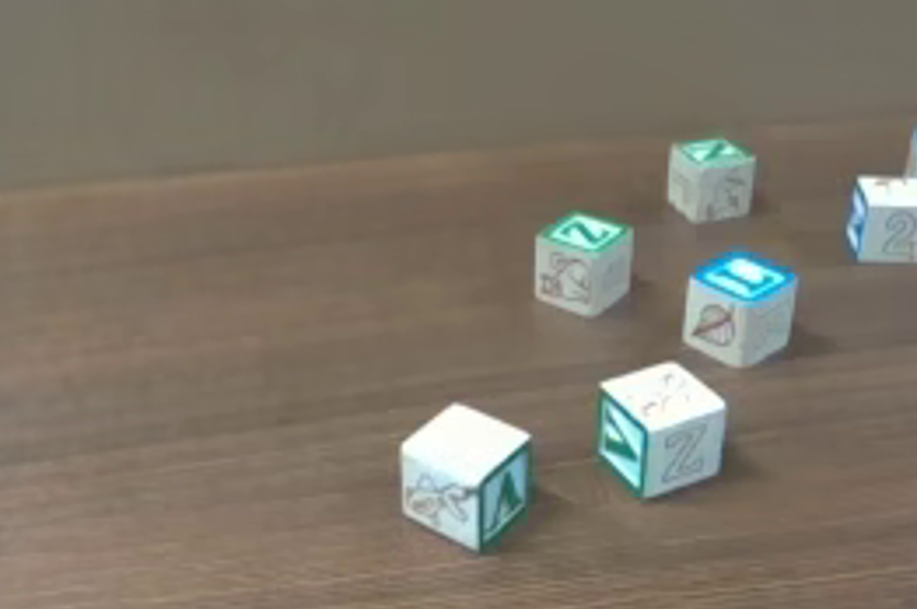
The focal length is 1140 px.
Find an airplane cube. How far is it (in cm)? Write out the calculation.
Position in the image: (663, 414)
Edges: (601, 448), (724, 407)
Size in pixels = sqrt((724 - 601)^2 + (448 - 407)^2) = 130 px
Physical size ≈ 4.2 cm
Depth = focal length * physical size / size in pixels = 1140 * 4.2 / 130 = 36.8 cm
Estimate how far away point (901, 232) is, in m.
0.492
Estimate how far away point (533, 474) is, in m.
0.383
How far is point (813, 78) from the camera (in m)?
0.636
